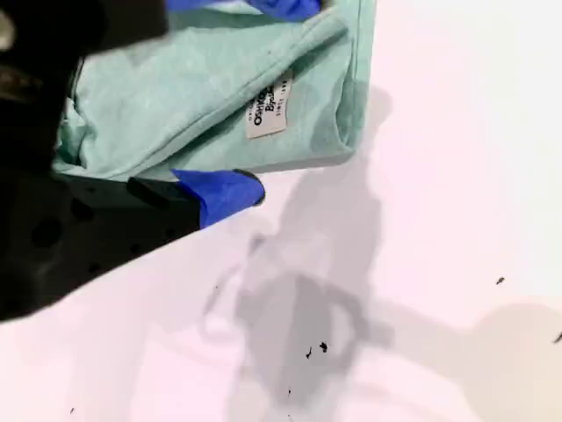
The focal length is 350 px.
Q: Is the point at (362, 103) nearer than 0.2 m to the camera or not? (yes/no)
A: Yes.
